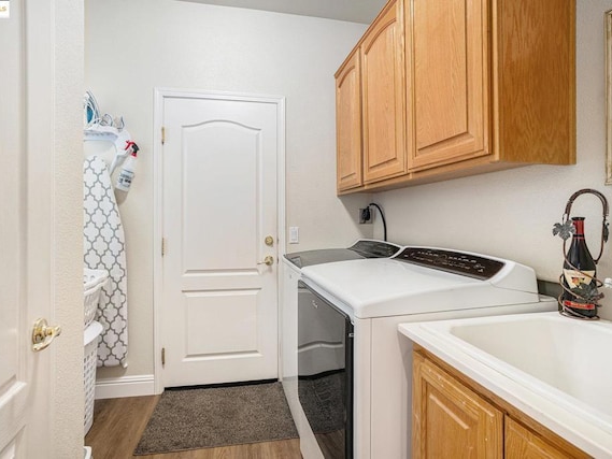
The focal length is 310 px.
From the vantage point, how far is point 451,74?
119 cm

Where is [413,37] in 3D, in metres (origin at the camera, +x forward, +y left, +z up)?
(1.41, -0.48, 0.86)

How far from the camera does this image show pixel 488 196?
145 centimetres

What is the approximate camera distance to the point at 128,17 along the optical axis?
7.11 ft

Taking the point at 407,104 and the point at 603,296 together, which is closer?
the point at 603,296

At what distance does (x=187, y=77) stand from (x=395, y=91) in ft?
5.06

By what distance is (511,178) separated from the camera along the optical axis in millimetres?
1331

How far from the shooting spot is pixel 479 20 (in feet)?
3.47

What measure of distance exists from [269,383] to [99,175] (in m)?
1.88

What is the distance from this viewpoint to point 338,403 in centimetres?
111

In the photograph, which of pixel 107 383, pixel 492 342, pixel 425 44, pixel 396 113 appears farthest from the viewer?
pixel 107 383

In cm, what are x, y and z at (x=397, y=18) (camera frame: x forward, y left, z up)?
(153, -44, 102)

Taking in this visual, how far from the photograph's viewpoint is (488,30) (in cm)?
104

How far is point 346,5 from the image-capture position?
230 centimetres

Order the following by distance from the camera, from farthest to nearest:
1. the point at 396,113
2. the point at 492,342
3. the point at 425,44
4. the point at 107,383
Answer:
1. the point at 107,383
2. the point at 396,113
3. the point at 425,44
4. the point at 492,342

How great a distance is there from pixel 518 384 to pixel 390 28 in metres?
1.64

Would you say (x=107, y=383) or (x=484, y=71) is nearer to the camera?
(x=484, y=71)

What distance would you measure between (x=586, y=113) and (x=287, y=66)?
1.94 m

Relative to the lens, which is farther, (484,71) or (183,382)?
(183,382)

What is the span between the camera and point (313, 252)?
215 cm

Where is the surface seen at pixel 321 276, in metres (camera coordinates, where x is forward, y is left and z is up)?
(1.36, -0.06, -0.20)

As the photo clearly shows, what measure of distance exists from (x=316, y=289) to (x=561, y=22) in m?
1.31

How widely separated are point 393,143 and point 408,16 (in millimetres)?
561
